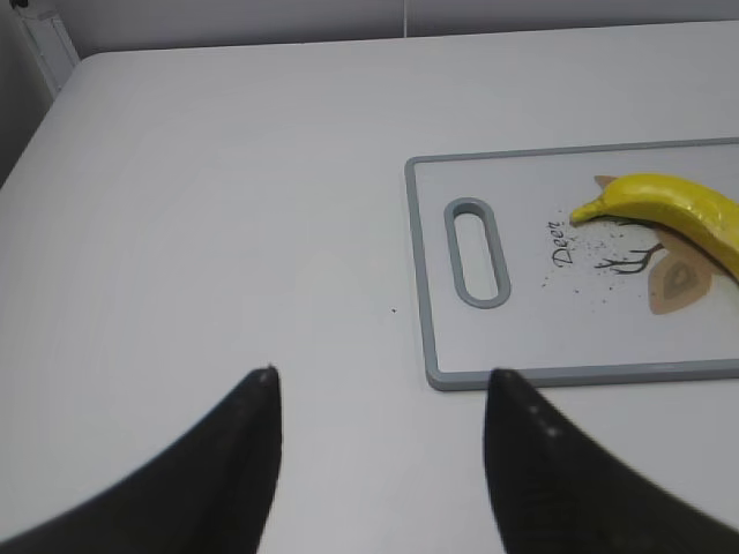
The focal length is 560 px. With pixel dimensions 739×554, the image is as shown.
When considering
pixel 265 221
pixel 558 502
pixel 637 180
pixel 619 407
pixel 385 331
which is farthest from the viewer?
pixel 265 221

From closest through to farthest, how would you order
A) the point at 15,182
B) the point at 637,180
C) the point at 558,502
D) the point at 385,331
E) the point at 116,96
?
the point at 558,502, the point at 385,331, the point at 637,180, the point at 15,182, the point at 116,96

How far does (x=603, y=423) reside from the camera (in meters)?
0.345

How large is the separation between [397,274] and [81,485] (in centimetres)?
24.4

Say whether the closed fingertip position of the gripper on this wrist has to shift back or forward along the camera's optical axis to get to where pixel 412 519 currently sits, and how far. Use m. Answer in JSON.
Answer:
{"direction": "forward", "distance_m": 0.195}

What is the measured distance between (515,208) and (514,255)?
5.0 cm

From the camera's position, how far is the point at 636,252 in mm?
416

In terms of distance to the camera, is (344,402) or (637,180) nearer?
(344,402)

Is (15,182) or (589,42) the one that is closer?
(15,182)

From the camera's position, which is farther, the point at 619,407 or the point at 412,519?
the point at 619,407

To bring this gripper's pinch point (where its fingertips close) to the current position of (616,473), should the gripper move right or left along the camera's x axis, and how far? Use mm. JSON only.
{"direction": "right", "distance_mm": 32}

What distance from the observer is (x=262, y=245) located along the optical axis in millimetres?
454

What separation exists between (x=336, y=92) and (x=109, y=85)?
252 mm

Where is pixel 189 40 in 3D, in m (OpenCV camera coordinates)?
(-0.212, -0.256, 0.663)

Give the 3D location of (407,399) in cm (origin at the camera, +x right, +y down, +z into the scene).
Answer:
(2.2, 8.8, 36.0)

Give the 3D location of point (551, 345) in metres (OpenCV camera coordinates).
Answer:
(0.118, 0.056, 0.374)

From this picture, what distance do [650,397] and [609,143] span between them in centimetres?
24.3

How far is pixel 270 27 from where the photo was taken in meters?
0.649

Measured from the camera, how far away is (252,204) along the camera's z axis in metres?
0.485

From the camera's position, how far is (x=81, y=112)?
1.939 feet

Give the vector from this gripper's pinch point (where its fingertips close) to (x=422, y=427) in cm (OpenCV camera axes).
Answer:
(2.8, 7.0, 22.8)

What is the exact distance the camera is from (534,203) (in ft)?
1.496

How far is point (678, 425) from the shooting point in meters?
0.340

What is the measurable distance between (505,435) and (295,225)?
0.378 meters

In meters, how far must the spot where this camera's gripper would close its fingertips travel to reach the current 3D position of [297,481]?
0.238

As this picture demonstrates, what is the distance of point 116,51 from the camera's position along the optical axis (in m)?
0.670

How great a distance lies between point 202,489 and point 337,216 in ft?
1.315
